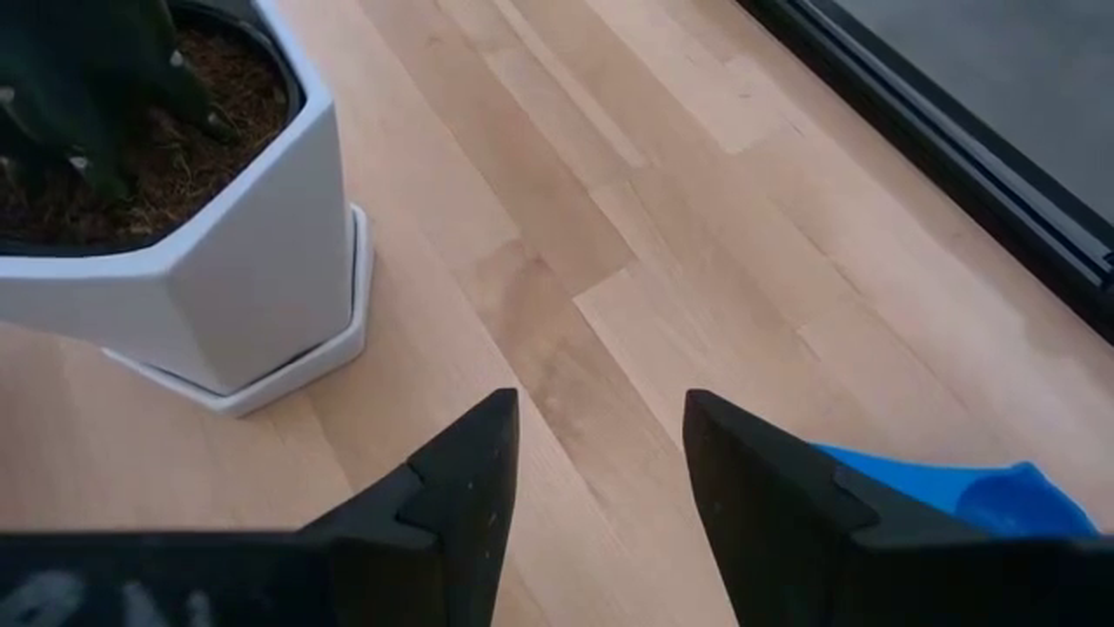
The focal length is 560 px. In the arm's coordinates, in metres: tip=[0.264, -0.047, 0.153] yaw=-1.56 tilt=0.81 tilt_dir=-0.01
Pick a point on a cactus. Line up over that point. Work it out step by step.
Cactus: at (94, 67)
Where the gripper would land: (571, 508)
Offset right in the image: about -0.135 m
Offset up in the image: about 0.093 m
Image right, in the arm's axes = (cos(yaw), sin(yaw)) = (cos(-1.56), sin(-1.56)) = (0.011, -1.000)
Image up, in the arm's axes = (-sin(yaw), cos(yaw)) = (1.000, 0.011)
Move = offset right * image right + offset up * image up = -0.135 * (0.011, -1.000) + 0.093 * (1.000, 0.011) = (0.092, 0.136) m
Goal = tip + move = (0.264, -0.047) + (0.092, 0.136) = (0.356, 0.089) m
Distance to move = sqrt(0.092^2 + 0.136^2) = 0.164 m
Lined up before moving (within 0.02 m)? 0.164 >= 0.02, so no
